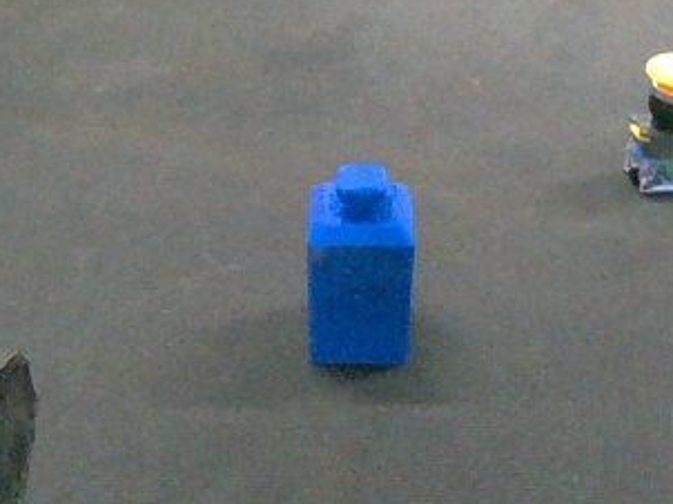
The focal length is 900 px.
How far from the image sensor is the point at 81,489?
14.32 inches

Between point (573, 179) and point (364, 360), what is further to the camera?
point (573, 179)

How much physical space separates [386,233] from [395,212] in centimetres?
1.5

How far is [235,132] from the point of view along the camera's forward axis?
1.998ft

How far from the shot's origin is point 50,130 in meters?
0.61

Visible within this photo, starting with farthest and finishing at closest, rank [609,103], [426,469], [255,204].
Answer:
1. [609,103]
2. [255,204]
3. [426,469]

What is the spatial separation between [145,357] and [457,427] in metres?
0.15

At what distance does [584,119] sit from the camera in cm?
62.1

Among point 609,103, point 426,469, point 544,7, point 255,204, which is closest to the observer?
point 426,469

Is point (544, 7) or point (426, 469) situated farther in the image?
point (544, 7)

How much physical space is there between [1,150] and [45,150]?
30 millimetres

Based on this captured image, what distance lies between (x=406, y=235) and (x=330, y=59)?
1.192ft

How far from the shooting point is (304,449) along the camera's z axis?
381mm

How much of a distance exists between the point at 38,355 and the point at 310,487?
150 millimetres

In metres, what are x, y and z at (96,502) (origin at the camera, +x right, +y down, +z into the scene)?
(-0.094, 0.098, 0.359)

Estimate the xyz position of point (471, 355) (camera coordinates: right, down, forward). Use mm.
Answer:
(62, 48, 424)

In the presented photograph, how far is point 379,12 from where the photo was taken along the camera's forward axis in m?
0.80

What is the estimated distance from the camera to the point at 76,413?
0.40 metres

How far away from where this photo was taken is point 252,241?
19.72 inches

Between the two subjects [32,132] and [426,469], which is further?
[32,132]

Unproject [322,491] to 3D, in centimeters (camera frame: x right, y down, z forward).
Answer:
(-0.6, 9.4, 36.3)

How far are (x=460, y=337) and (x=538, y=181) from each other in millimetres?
157

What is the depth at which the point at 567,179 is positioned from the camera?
0.55 meters
